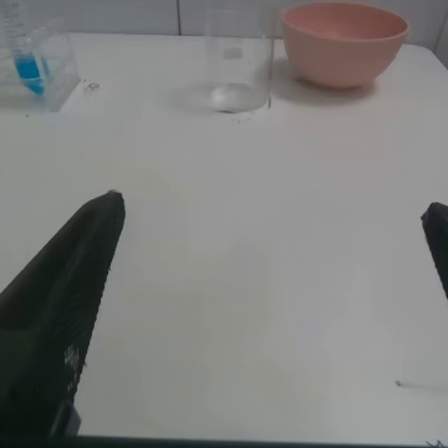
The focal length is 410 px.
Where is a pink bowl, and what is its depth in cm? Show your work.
Pixel: (362, 42)
Endpoints: (285, 45), (400, 45)
Span in pixels = 400 - 285 = 115 px
Physical span ~ 12.4 cm
Distance = focal length * physical span / span in pixels = 410 * 12.4 / 115 = 44.2 cm
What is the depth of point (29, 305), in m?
0.079
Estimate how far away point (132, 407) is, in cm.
21.0
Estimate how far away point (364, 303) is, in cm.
26.2
